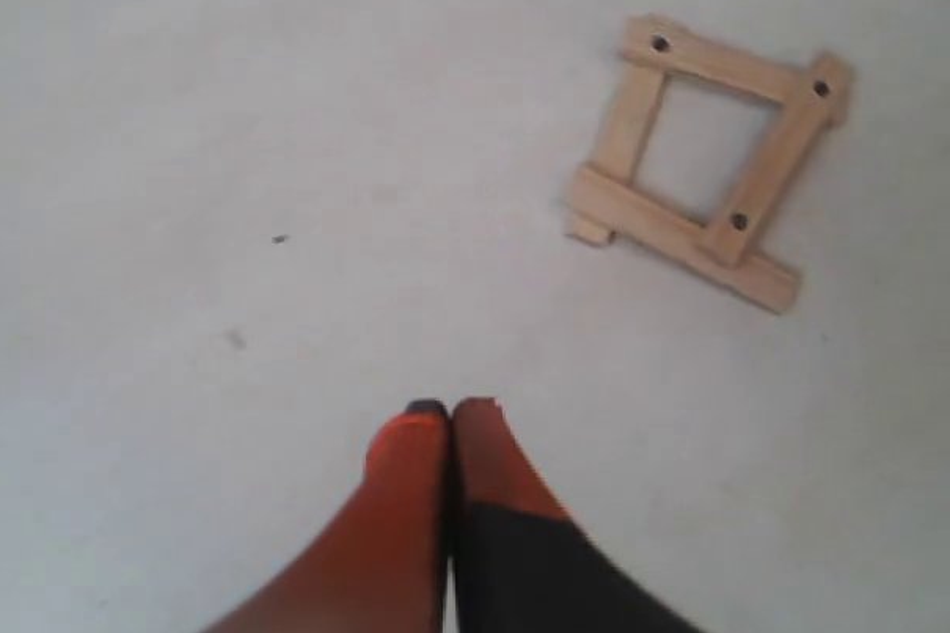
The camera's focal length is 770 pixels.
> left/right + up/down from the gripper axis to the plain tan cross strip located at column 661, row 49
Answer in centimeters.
Aligning the claw with the plain tan cross strip located at column 661, row 49 in the gripper's frame takes 9.6 cm right and 3.4 cm up.
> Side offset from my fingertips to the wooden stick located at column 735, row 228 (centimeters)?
Roughly 12.1 cm right for the wooden stick located at column 735, row 228.
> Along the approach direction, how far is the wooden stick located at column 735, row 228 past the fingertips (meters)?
The wooden stick located at column 735, row 228 is 0.208 m ahead.
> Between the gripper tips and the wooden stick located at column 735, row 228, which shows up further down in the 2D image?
In the 2D image, the gripper tips appear further down.
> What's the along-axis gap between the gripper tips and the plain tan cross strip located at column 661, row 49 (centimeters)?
Roughly 25.8 cm ahead of the tips.
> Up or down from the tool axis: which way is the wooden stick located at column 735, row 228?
In the gripper frame, the vertical direction toward the wooden stick located at column 735, row 228 is down.
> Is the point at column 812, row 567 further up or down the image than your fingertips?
In the image, the point at column 812, row 567 appears further down.
